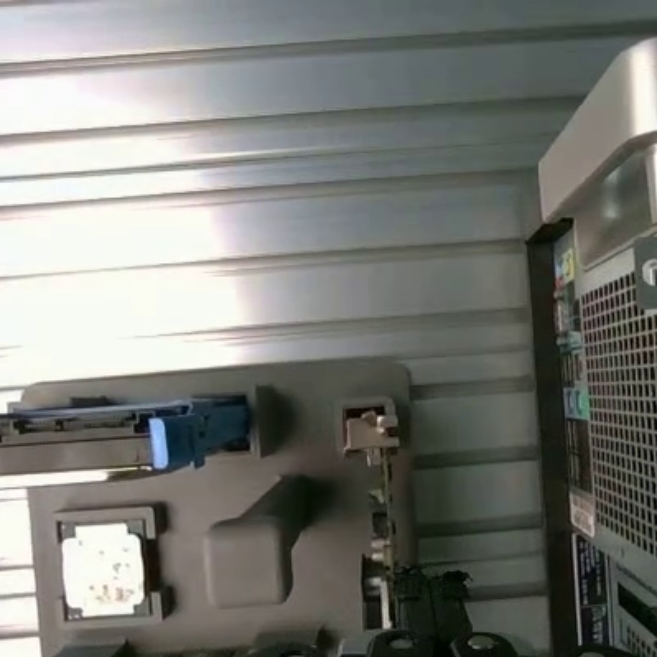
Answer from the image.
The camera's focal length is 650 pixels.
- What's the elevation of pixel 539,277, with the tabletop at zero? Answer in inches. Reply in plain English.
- Relative to the tabletop, the height of pixel 539,277 is 0.6 inches.
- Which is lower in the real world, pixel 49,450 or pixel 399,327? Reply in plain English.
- Of pixel 49,450 and pixel 399,327, pixel 399,327 is lower.
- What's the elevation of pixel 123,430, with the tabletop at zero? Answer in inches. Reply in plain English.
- Measured up from the tabletop, pixel 123,430 is at 6.0 inches.
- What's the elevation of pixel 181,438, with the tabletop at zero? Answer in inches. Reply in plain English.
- Pixel 181,438 is 6.1 inches above the tabletop.
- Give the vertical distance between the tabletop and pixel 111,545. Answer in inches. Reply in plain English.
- Measured up from the tabletop, pixel 111,545 is at 0.9 inches.
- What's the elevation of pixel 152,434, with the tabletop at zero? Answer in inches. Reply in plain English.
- Measured up from the tabletop, pixel 152,434 is at 6.4 inches.
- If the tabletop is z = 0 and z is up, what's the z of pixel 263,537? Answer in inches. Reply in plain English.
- Pixel 263,537 is 5.6 inches above the tabletop.
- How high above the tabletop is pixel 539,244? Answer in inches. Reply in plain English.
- Relative to the tabletop, the height of pixel 539,244 is 0.7 inches.
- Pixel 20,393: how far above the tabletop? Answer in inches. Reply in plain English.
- Relative to the tabletop, the height of pixel 20,393 is 0.0 inches.
